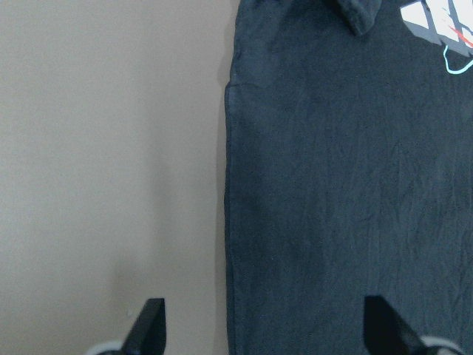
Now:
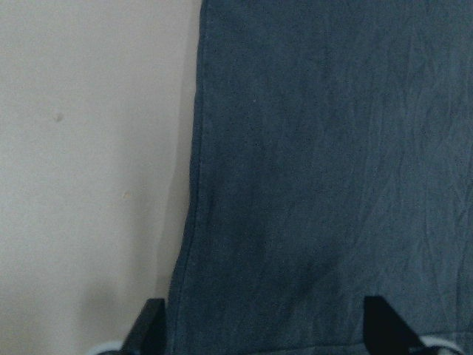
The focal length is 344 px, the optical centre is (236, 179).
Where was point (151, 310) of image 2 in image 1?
on the gripper
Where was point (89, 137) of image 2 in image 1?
hidden
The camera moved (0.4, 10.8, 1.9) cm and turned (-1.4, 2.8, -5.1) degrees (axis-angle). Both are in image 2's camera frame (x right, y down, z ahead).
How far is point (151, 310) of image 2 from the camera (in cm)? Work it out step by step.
Match in image 1: it moves with the camera, so can't triangulate
Depth ~ 12.6 cm
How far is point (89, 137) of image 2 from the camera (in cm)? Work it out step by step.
Match in image 1: hidden, so can't triangulate
Depth ~ 18.6 cm
